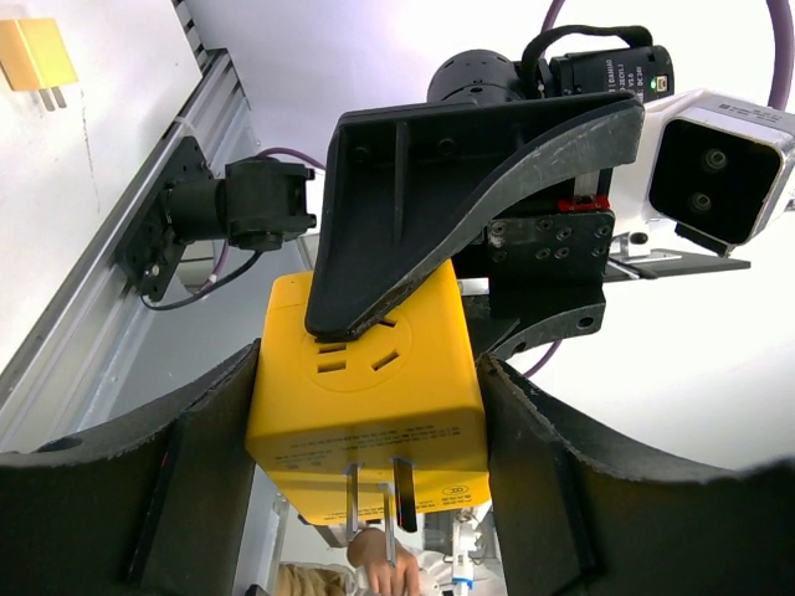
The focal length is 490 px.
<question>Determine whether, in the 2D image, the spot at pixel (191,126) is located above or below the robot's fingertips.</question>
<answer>above</answer>
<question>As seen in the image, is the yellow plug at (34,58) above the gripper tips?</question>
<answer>yes</answer>
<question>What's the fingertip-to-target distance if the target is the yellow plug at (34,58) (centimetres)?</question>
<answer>34.4</answer>
